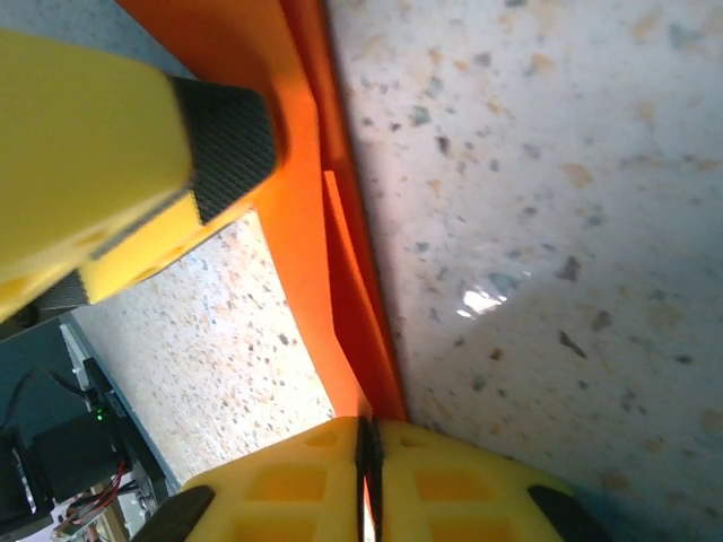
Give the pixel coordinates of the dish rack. not in the image
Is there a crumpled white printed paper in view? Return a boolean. false
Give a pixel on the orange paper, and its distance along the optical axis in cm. (x=311, y=237), 8.9 cm
